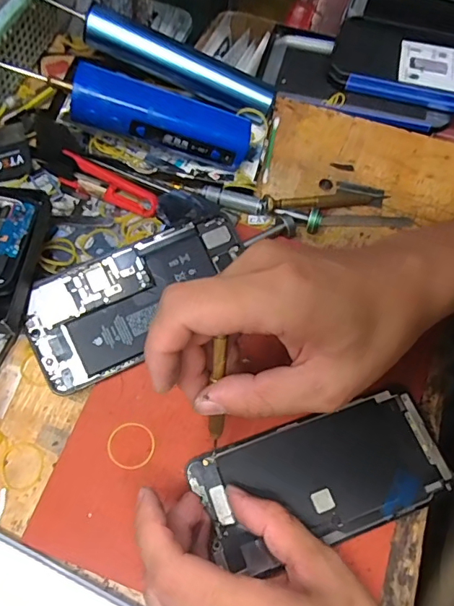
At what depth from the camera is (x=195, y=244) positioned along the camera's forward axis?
330 mm

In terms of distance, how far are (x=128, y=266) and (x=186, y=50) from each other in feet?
0.60

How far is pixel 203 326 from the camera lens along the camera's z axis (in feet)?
0.62

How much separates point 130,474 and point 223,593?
0.11m

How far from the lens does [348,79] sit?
1.433 ft

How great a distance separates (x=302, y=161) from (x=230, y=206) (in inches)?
3.23

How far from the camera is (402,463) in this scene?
0.941ft

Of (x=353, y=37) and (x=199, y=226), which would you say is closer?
(x=199, y=226)

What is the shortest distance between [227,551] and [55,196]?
280 mm

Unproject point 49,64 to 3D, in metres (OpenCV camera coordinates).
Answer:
(-0.160, -0.212, 0.431)

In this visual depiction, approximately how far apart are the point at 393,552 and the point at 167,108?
1.089 ft

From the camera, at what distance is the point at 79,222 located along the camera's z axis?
0.35 m

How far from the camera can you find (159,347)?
193 millimetres

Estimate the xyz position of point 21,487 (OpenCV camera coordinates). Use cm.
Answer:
(-12.5, 11.3, 27.4)

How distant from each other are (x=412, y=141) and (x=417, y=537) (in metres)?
0.32

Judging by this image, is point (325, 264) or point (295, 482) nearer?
point (325, 264)

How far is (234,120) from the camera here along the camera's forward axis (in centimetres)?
36.7

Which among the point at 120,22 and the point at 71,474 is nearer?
the point at 71,474

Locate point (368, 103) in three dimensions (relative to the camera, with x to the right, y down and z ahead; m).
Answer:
(0.130, -0.182, 0.446)

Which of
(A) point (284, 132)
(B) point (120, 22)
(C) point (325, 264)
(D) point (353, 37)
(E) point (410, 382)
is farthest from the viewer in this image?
(D) point (353, 37)

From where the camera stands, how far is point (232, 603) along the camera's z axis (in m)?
0.18

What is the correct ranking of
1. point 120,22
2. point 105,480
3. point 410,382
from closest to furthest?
point 105,480, point 410,382, point 120,22

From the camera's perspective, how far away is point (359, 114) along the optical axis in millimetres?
433
